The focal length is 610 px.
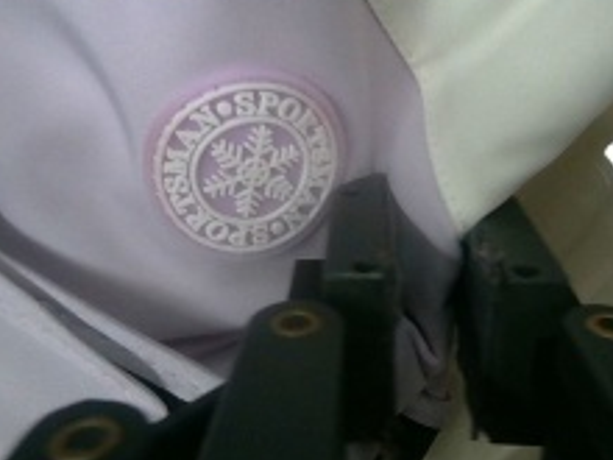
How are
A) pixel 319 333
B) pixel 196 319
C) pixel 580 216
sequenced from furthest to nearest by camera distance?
pixel 580 216 > pixel 196 319 > pixel 319 333

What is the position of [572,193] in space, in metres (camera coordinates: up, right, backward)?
(0.009, 0.068, -0.149)

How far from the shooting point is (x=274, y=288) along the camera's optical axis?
0.291 feet

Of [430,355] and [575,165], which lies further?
[575,165]

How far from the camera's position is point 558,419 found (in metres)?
0.070

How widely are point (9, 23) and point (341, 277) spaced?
0.053 meters

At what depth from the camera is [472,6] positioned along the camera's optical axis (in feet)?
0.258

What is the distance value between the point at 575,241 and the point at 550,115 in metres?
0.078

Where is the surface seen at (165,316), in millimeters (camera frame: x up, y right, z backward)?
(-12, -19, -87)

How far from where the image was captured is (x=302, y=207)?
84 millimetres

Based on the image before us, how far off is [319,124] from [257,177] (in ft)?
0.035

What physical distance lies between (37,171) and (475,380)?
64 millimetres

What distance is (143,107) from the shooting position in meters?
0.078

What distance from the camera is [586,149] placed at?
15.0 cm

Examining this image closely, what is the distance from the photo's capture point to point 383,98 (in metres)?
0.083

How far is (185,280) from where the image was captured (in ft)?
0.279

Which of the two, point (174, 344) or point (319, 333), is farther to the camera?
point (174, 344)

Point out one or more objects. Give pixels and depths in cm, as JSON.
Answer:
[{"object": "round snowflake badge", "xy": [246, 165], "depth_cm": 8.1}]
